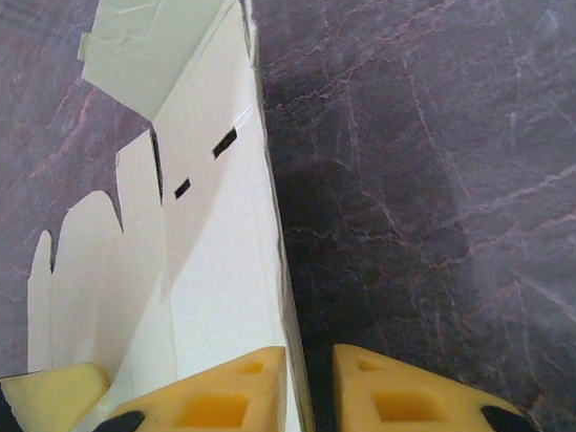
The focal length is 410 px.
Find the distance between the surface at x=401, y=321 and the camera.
(a) 86.1 centimeters
(b) 12.0 centimeters
(c) 44.6 centimeters
(d) 23.1 centimeters
b
For this image, is the surface at x=485, y=252 less than 7 centimeters away from the camera?
(a) Yes
(b) No
b
Determine the distance from the surface at x=485, y=252 to the surface at x=127, y=196.
(a) 19.0 centimeters
(b) 40.4 centimeters
a
For this image, determine the depth of the surface at x=409, y=57.
(a) 12.6 centimeters
(b) 6.7 centimeters
(c) 3.6 centimeters
(d) 1.9 centimeters
a
